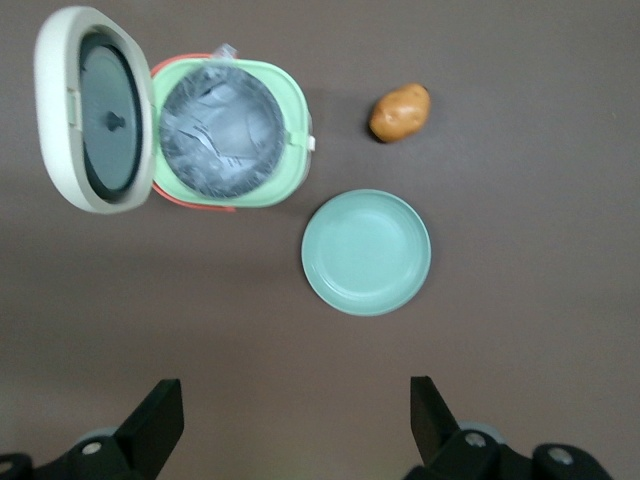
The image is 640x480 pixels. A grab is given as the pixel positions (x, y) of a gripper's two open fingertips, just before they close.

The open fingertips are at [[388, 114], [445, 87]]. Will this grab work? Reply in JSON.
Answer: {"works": false, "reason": "finger_hits_object"}

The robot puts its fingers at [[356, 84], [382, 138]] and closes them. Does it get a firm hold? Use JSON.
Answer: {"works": false, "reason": "finger_hits_object"}

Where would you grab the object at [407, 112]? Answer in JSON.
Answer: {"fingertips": [[385, 88], [412, 141]]}

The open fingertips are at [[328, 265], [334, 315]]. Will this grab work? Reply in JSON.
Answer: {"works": false, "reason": "slips"}

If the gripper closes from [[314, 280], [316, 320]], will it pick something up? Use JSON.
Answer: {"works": false, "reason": "finger_hits_object"}

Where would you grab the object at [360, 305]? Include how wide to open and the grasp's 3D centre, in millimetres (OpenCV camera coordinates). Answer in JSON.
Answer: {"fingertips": [[307, 289], [344, 253]], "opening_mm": 85, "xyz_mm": [3, 50, 620]}

